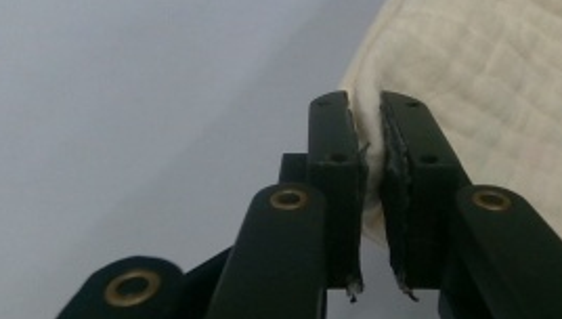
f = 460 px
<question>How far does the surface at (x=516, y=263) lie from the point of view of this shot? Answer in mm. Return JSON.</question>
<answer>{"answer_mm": 58}</answer>
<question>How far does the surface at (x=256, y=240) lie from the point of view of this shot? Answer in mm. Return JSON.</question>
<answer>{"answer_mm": 68}</answer>
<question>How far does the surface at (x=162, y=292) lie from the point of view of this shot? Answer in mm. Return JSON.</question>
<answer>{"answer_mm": 61}</answer>
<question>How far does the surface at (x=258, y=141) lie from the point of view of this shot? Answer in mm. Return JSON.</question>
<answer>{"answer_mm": 180}</answer>
